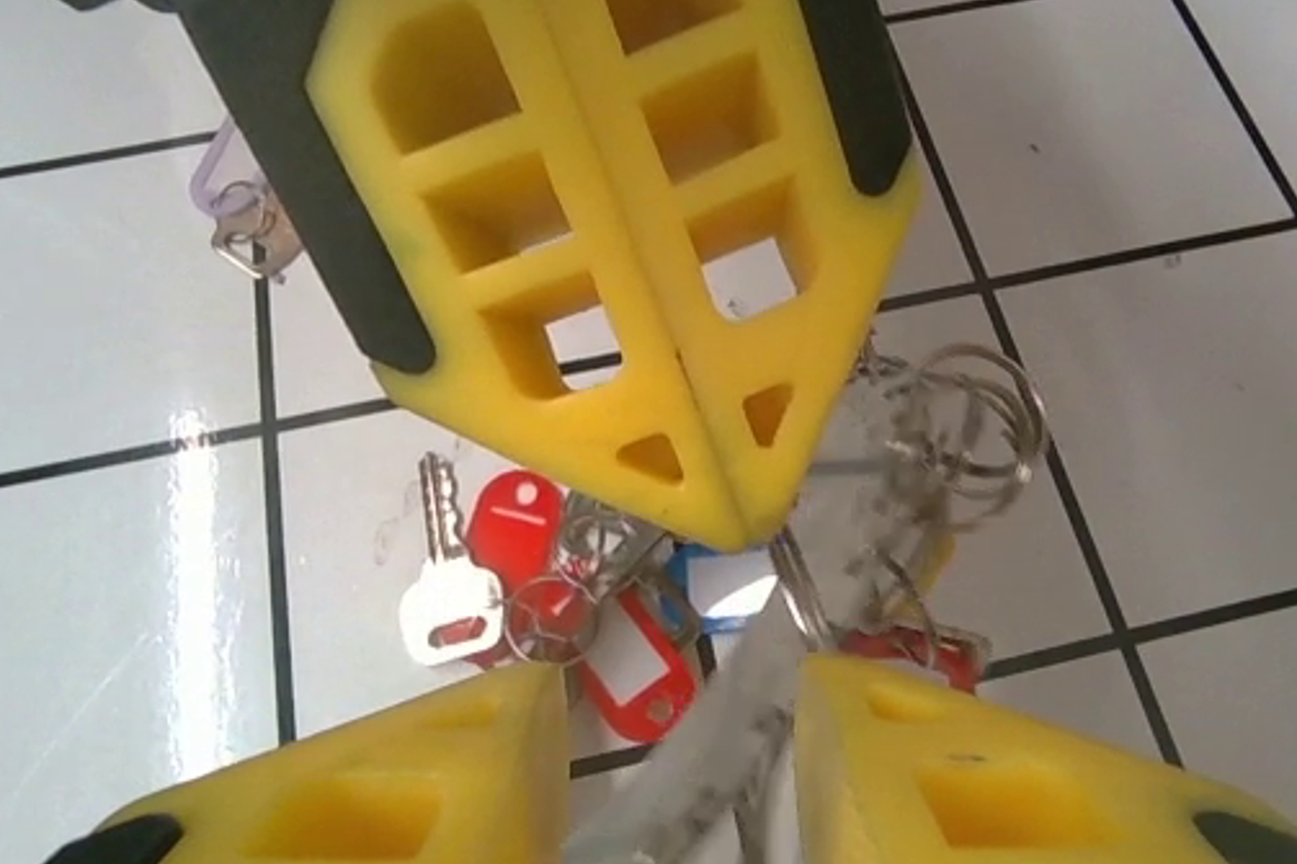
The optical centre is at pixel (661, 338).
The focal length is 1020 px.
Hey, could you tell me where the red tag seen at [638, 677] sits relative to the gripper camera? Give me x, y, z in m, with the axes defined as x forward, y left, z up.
0.236, 0.006, -0.078

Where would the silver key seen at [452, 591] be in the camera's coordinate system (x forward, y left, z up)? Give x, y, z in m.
0.250, 0.052, -0.062

